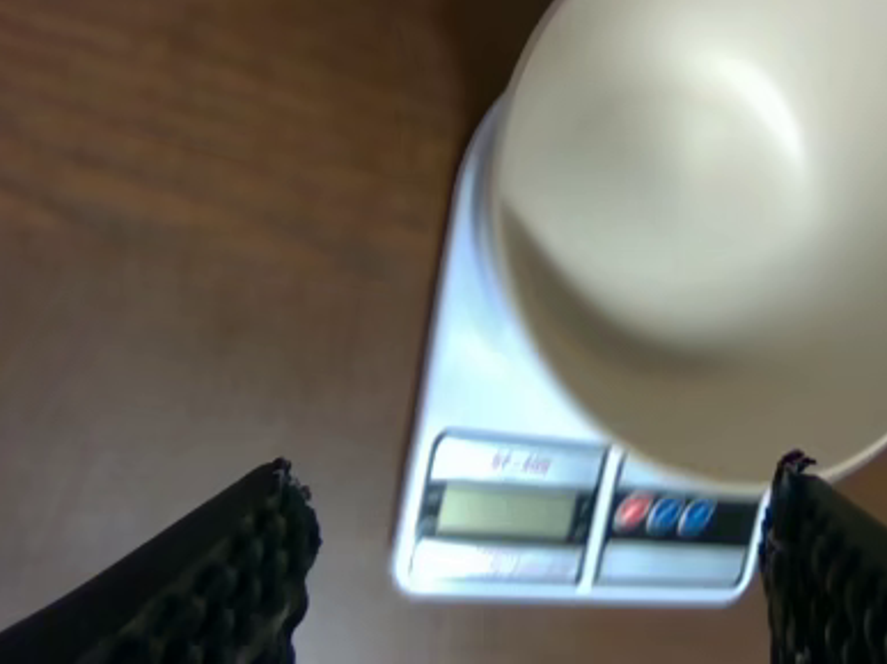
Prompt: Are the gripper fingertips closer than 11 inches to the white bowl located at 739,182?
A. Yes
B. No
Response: A

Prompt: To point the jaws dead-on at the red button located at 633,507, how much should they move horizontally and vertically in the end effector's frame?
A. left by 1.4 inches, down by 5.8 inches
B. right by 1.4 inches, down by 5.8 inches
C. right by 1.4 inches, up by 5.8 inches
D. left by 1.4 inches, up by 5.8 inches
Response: B

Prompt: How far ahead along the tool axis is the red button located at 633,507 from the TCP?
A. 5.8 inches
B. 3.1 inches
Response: A

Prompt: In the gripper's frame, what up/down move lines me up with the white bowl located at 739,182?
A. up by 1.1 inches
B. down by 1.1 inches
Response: B

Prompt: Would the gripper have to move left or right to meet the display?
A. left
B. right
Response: A

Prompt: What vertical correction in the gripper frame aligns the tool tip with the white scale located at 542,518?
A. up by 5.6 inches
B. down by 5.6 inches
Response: B

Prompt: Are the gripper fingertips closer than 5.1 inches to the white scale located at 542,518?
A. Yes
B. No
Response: B

